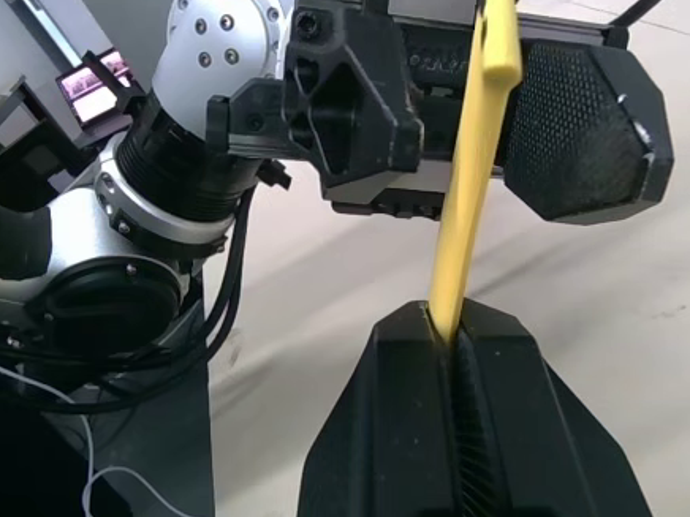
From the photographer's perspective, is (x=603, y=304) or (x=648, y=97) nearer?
(x=648, y=97)

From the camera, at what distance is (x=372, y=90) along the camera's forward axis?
4.07 inches

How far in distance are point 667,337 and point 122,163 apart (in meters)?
0.240

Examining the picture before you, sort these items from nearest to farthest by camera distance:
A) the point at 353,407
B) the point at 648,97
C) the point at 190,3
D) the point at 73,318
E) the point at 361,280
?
the point at 353,407, the point at 648,97, the point at 190,3, the point at 73,318, the point at 361,280

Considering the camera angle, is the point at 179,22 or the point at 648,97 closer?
the point at 648,97

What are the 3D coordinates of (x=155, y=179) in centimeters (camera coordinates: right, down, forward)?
(-8.0, -3.3, 26.8)

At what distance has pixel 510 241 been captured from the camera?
339 mm

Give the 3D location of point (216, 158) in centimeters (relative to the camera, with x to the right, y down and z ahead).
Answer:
(-5.3, -4.1, 26.0)

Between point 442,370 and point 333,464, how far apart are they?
1.6 centimetres

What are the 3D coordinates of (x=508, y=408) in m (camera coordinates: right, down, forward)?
(0.017, 0.016, 0.065)

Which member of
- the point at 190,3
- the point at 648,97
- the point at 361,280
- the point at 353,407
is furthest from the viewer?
the point at 361,280

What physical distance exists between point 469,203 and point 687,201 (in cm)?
27.4

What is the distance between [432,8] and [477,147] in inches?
3.37

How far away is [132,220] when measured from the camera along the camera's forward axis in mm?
277

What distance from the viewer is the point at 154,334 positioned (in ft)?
1.008

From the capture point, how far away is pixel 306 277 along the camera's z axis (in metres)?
0.409

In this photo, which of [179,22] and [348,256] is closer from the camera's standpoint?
[179,22]

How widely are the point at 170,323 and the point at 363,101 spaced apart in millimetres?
225

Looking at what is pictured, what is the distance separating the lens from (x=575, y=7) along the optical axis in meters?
0.558

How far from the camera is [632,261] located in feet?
0.944

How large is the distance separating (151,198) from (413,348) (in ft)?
0.728

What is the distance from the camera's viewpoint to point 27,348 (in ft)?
0.962

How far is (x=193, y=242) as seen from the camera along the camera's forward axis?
0.952ft
